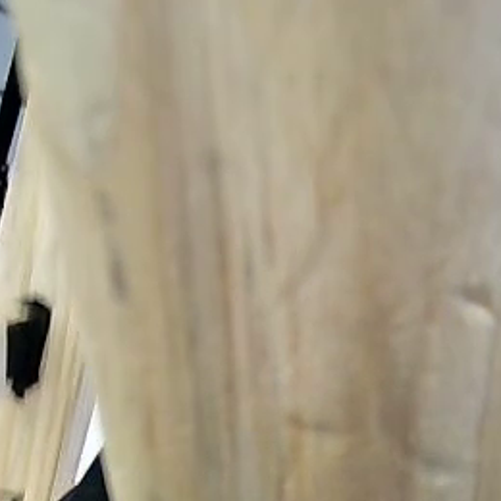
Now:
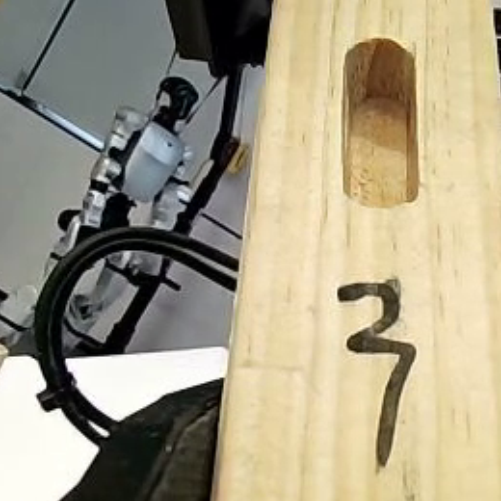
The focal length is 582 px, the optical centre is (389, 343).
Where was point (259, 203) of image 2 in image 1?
moved
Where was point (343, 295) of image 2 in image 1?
moved
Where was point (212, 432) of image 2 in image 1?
on the gripper
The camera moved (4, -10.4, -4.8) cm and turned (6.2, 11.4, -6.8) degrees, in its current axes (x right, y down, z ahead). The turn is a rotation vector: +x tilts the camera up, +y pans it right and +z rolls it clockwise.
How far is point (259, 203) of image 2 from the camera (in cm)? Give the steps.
In image 1: it moved, so can't triangulate
Estimated depth ≈ 8.6 cm
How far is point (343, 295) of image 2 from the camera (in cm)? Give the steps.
In image 1: it moved, so can't triangulate
Estimated depth ≈ 8.0 cm
